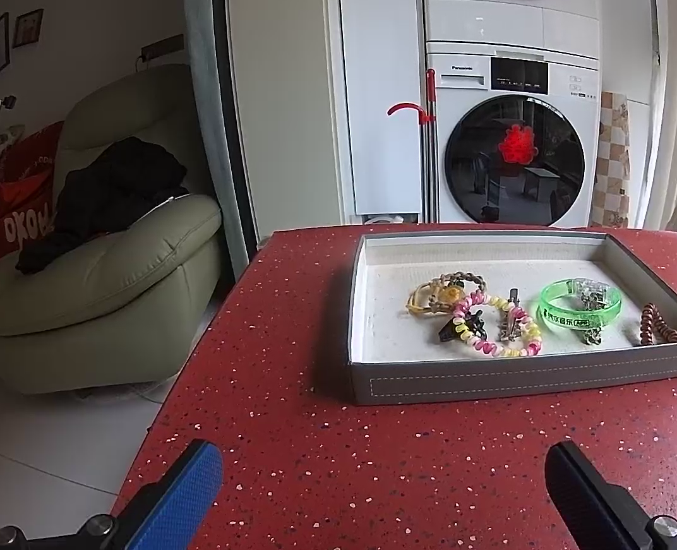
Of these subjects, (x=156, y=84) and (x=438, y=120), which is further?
(x=156, y=84)

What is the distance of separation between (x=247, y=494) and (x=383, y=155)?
122.3 centimetres

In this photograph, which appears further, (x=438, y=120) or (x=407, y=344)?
(x=438, y=120)

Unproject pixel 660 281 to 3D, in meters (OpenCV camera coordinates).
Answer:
(0.297, -0.006, 0.274)

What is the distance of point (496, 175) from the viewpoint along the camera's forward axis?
1206 mm

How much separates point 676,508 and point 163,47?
7.284 feet

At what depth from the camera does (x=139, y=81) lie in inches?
49.47

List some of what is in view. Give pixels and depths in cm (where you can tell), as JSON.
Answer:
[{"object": "pink-yellow spiral hair tie", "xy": [499, 324]}, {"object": "braided yellow band", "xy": [442, 293]}, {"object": "red speckled table", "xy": [380, 529], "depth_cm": 16.4}, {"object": "grey tray", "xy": [530, 381], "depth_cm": 22.0}, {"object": "cream armchair", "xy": [95, 278], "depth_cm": 81.6}, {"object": "green bangle", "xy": [582, 309]}]

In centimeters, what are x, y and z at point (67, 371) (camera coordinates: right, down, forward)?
(-80.8, 24.4, 92.2)

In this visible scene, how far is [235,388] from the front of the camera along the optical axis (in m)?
0.280

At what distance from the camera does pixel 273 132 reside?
3.212 ft

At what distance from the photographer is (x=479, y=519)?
158 mm

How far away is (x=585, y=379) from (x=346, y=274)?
26.6 cm

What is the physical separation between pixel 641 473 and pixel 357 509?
170mm

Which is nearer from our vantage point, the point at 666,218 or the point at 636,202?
the point at 666,218

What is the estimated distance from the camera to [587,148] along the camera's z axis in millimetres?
1097

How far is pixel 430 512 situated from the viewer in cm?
16.8

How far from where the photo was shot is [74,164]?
4.325ft
